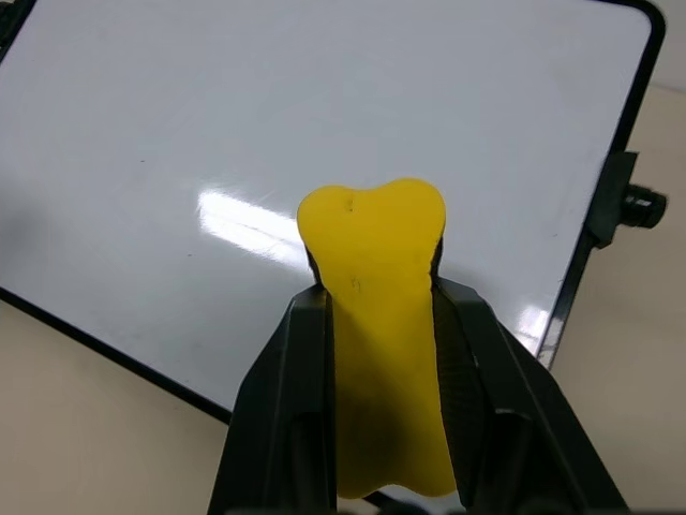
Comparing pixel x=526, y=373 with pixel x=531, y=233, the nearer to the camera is pixel x=526, y=373.
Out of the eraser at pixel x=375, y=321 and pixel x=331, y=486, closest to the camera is pixel x=331, y=486.
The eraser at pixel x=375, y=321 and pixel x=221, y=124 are 0.096 m apart.
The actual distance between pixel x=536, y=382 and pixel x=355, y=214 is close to 0.053 m.
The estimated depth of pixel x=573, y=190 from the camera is 0.124 m.
